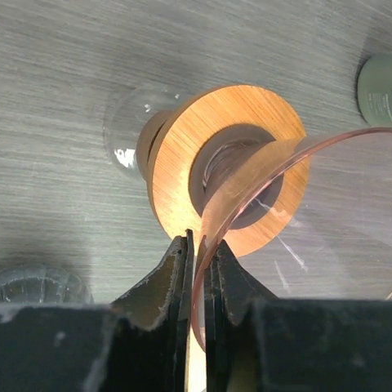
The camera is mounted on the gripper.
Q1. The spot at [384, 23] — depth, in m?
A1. 0.382 m

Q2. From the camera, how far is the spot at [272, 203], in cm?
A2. 17.1 cm

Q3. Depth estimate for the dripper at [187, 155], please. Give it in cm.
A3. 17.4 cm

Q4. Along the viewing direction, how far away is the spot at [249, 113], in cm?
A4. 18.0 cm

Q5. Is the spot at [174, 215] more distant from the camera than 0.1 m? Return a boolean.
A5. true

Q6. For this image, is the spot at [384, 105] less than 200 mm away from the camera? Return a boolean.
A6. false

